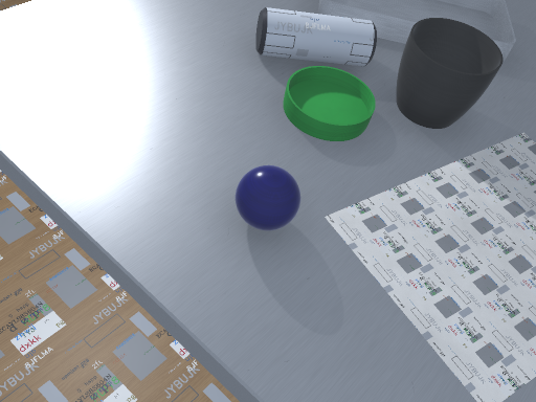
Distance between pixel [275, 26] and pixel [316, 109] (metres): 0.105 meters
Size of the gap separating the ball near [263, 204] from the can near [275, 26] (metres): 0.201 meters
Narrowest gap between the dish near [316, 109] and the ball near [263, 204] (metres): 0.100 meters
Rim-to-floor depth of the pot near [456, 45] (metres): 0.079 meters
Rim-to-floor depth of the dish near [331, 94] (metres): 0.017 meters
